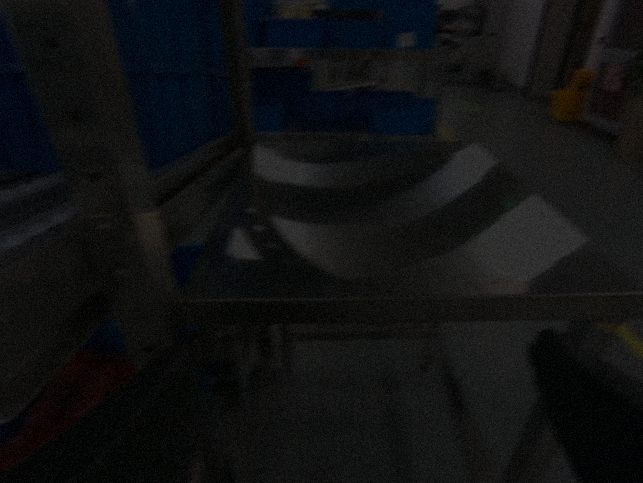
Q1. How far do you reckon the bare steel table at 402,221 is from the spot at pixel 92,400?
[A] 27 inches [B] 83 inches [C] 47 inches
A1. A

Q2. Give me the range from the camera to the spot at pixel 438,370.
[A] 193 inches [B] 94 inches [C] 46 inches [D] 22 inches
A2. C

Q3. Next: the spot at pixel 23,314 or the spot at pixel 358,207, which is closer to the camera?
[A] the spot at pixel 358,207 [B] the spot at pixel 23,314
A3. B

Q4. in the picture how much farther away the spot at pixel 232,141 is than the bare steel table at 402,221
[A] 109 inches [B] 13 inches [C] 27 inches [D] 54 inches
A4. B

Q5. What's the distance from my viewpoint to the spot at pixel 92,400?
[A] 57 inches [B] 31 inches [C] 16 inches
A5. B

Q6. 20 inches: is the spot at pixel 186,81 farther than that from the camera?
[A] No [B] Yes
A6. B

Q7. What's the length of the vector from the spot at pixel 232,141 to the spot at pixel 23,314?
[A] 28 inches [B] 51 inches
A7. A

